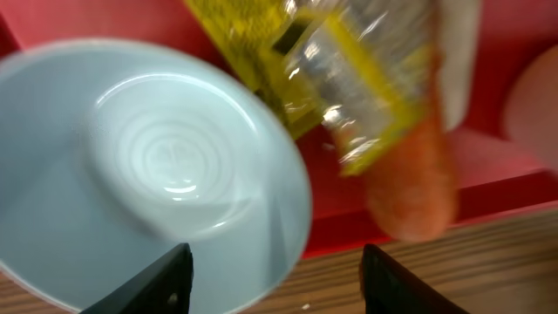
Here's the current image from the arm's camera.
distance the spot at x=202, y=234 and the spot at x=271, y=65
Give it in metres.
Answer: 0.099 m
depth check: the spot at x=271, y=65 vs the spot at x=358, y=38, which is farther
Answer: the spot at x=271, y=65
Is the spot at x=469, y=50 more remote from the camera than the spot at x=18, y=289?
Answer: no
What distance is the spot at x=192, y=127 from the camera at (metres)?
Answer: 0.130 m
